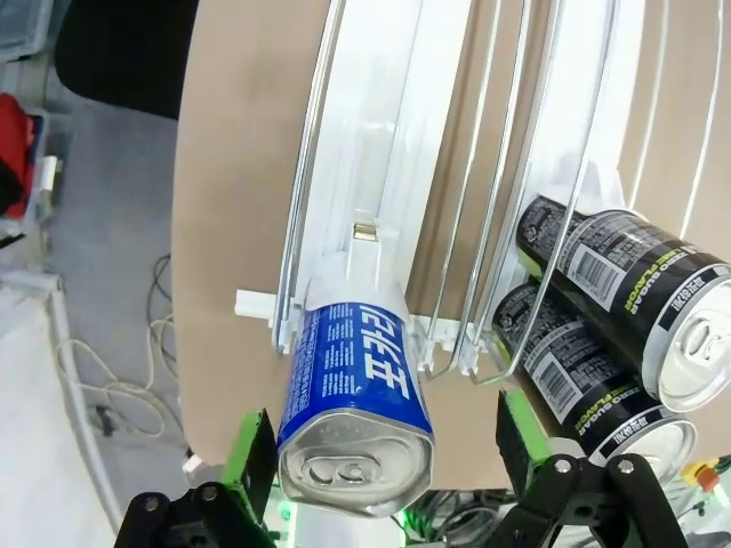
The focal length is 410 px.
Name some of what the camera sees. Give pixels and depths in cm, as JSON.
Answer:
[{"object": "dispenser", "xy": [384, 171], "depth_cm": 22.1}, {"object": "blue can", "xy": [355, 394], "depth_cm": 11.9}]

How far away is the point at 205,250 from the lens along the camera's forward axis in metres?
0.238

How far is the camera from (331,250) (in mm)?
236

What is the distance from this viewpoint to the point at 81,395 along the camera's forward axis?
1329 millimetres

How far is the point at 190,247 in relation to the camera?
236mm

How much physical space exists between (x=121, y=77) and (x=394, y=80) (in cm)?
67.5

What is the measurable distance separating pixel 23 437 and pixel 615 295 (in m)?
1.618

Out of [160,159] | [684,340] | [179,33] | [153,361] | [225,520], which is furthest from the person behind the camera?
[153,361]

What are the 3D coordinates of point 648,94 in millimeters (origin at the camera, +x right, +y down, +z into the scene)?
(186, -123, 209)

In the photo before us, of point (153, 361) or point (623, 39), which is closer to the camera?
point (623, 39)

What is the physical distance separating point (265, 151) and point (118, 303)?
1257 millimetres

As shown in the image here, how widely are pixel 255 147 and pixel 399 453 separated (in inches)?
6.89

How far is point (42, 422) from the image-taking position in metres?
1.114

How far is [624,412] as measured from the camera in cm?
12.9

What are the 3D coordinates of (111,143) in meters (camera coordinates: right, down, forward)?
(-0.754, -0.407, 1.022)

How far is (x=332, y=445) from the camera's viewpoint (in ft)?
0.383

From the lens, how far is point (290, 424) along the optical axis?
0.398ft

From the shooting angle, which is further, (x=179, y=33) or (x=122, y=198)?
(x=122, y=198)
